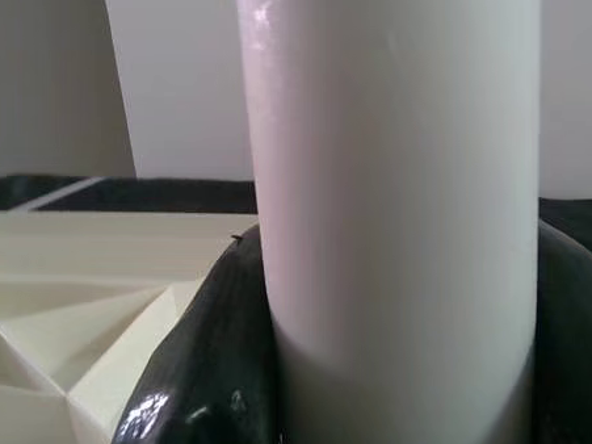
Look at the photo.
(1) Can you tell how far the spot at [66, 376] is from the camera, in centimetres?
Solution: Approximately 28.4 centimetres.
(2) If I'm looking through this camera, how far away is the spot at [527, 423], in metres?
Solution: Approximately 0.064 metres.
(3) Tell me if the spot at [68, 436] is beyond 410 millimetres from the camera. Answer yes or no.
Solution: No.
